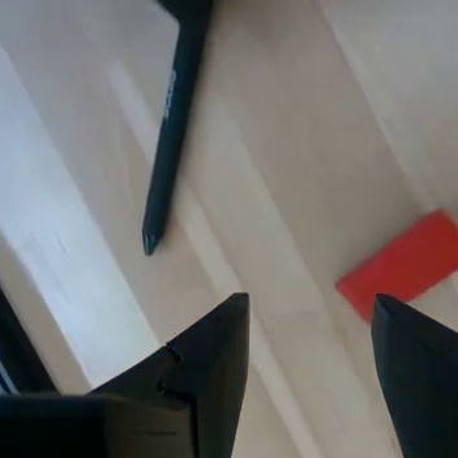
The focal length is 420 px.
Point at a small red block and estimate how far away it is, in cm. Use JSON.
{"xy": [431, 249], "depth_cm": 14.1}
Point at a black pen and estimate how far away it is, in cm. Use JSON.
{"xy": [175, 122], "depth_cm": 16.9}
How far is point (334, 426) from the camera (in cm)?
18.2
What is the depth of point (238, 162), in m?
0.168
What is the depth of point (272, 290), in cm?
17.7
